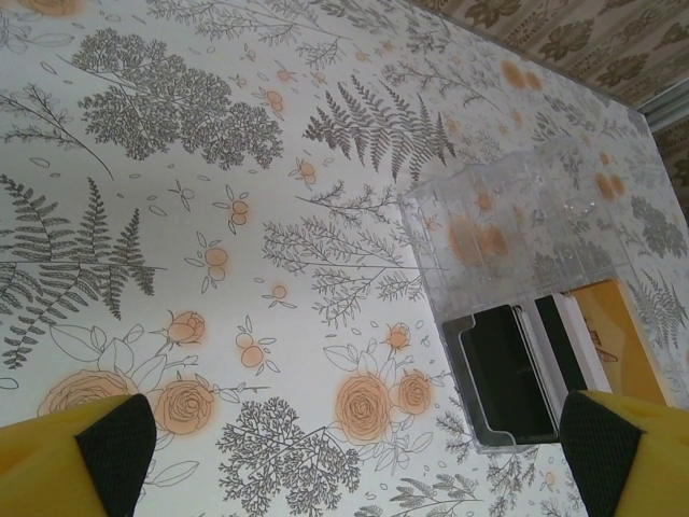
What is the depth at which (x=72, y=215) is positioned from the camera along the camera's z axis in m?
0.21

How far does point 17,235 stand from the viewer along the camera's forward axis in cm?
19.9

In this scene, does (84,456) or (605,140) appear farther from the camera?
(605,140)

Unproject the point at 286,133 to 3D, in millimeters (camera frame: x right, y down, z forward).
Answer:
(-44, -91, 301)

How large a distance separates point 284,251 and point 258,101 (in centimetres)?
11.3

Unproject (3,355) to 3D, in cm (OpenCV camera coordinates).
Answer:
(-15.1, 4.2, 18.2)

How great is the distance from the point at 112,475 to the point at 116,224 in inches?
6.89

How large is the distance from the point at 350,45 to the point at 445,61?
0.398 ft

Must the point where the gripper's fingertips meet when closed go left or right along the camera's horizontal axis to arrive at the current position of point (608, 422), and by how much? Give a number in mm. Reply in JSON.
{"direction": "right", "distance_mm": 46}

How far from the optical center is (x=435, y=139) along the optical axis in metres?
0.38

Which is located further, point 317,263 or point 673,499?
point 317,263

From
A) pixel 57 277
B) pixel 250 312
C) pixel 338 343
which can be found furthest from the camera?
pixel 338 343

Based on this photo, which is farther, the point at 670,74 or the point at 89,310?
the point at 670,74

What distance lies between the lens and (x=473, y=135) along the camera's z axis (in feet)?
1.37

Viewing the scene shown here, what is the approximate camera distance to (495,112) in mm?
454

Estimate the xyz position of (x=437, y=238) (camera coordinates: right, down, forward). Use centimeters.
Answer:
(7.3, -1.7, 34.3)

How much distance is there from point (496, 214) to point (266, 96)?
231 mm

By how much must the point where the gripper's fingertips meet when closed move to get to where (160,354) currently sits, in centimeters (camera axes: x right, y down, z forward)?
(-9.8, 1.5, 12.0)

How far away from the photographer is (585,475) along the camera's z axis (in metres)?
0.08

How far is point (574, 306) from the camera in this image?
275mm

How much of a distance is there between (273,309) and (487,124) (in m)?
0.32

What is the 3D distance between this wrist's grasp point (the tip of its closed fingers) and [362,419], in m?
0.18

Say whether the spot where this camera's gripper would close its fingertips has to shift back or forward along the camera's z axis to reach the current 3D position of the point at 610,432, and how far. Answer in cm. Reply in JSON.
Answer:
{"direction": "back", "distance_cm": 1.8}

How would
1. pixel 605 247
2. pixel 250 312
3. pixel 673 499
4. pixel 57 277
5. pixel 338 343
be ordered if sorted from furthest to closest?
pixel 605 247, pixel 338 343, pixel 250 312, pixel 57 277, pixel 673 499

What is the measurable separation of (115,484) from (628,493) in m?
0.09

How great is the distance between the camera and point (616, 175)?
0.56 meters

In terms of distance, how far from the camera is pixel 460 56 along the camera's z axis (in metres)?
0.45
